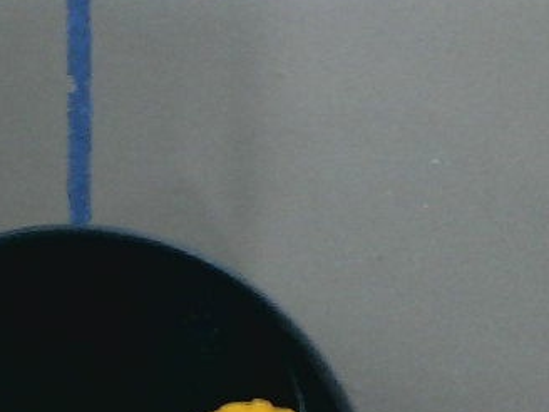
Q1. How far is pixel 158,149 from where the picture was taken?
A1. approx. 30.7 cm

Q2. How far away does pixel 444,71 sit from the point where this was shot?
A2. approx. 31.4 cm

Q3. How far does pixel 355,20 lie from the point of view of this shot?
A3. approx. 31.1 cm

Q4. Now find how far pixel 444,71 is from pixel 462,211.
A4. approx. 5.6 cm

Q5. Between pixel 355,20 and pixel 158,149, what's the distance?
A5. approx. 9.3 cm

